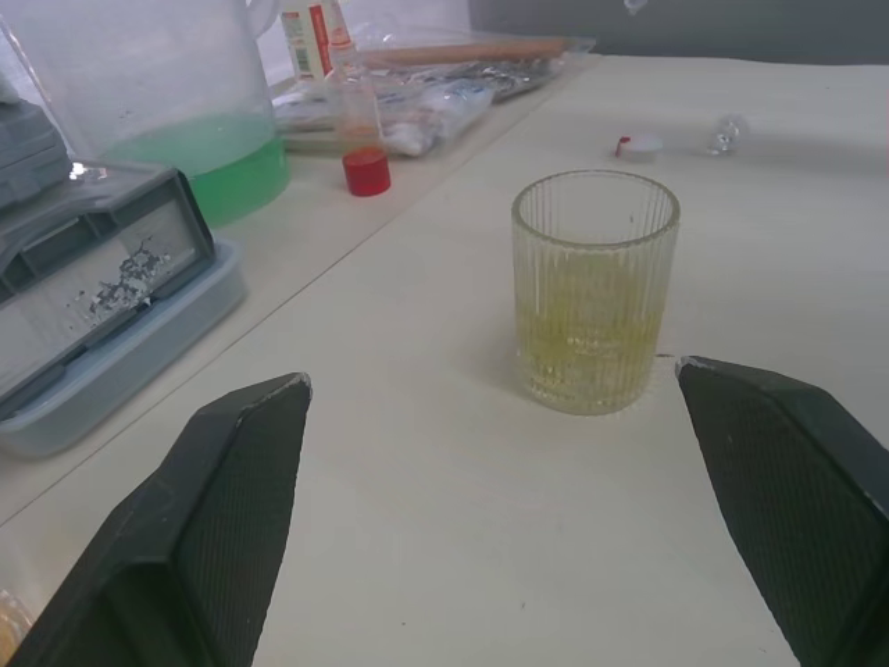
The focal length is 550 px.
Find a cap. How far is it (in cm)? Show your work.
Position in the image: (366, 166)
Edge pixels: (362, 147), (372, 195)
Span in the image = √((372 - 362)² + (195 - 147)²) = 49 px
True span ≈ 3.9 cm
Distance from the camera = focal length × true span / span in the image = 550 × 3.9 / 49 = 43.8 cm
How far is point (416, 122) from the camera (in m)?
0.48
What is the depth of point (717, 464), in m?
0.09
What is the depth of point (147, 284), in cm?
30.6
